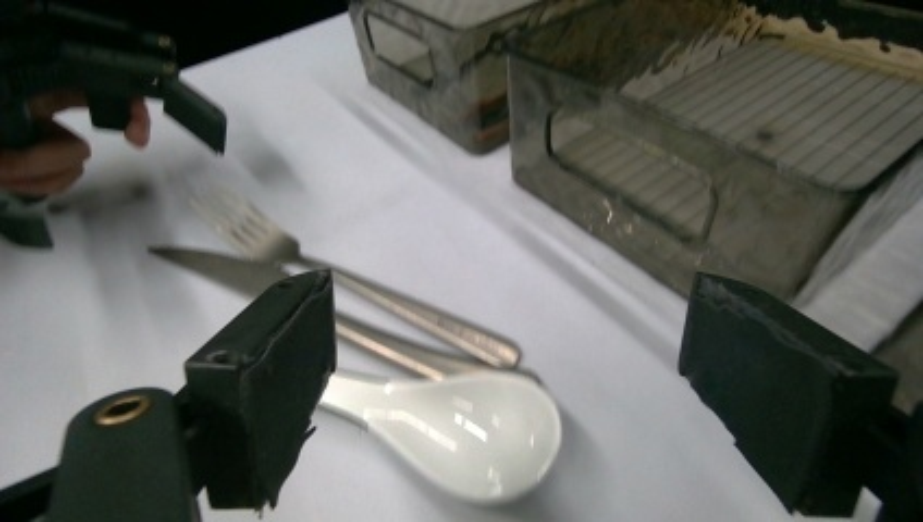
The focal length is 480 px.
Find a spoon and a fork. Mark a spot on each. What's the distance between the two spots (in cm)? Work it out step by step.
Spoon: pixel (469, 425), depth ≈ 16.0 cm
Fork: pixel (260, 240), depth ≈ 25.9 cm
Difference across the image ≈ 13.1 cm
Depth difference = 25.9 − 16.0 = 9.9 cm
Total distance = √(difference across the image² + depth difference²) = √(13.1² + 9.9²) = 16.4 cm
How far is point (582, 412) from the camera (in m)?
0.172
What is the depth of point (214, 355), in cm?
6.4
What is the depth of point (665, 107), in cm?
30.1
